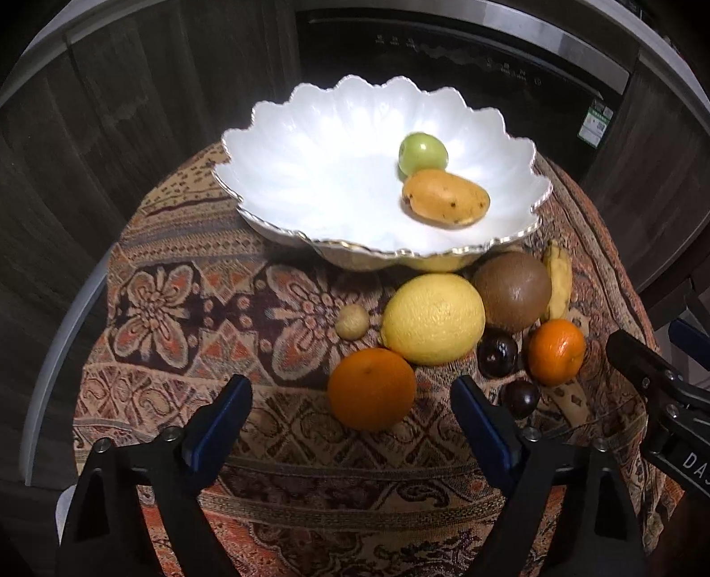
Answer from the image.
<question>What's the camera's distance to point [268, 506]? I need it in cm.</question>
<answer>About 11.9 cm.</answer>
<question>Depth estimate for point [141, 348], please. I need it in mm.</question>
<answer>166 mm, roughly.</answer>
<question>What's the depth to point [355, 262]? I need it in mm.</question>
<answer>The depth is 153 mm.</answer>
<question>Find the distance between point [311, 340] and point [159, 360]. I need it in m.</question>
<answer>roughly 0.119 m</answer>
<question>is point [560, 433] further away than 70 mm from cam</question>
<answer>Yep</answer>
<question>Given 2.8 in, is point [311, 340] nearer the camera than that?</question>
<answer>Nope</answer>
